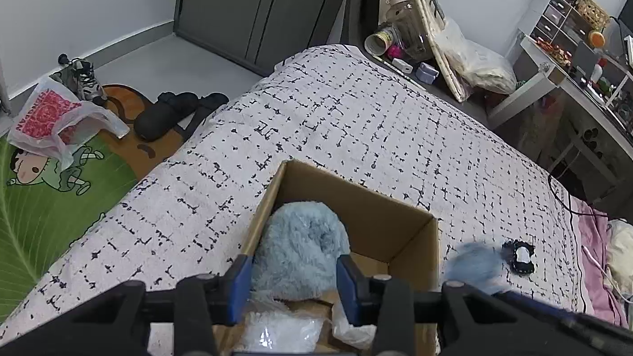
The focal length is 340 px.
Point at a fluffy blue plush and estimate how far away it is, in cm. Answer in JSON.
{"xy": [302, 243], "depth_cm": 25.6}
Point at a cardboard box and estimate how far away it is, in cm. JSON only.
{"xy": [392, 236], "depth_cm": 32.3}
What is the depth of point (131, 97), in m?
1.090
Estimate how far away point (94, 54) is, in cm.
109.1
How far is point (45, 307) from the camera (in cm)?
21.4
